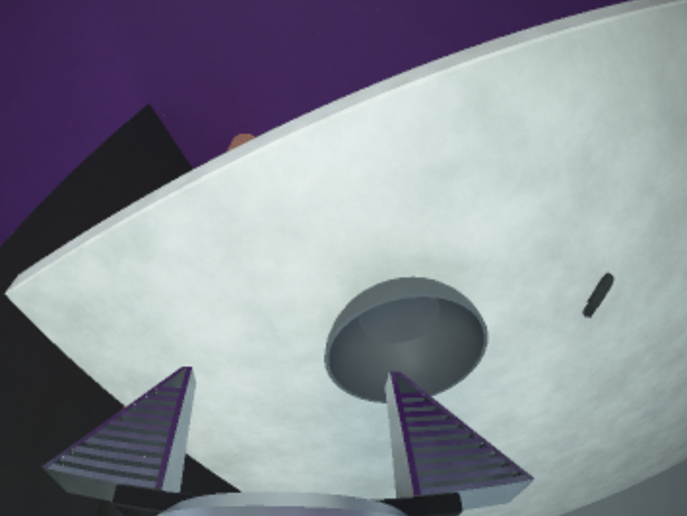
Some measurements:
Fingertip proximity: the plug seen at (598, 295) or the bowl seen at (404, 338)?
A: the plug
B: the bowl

B

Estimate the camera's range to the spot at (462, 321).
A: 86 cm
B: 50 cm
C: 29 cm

C

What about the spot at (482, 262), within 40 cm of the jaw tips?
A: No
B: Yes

B

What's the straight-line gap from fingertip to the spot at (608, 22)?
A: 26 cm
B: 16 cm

A

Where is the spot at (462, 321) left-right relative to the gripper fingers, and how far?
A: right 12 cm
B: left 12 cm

A

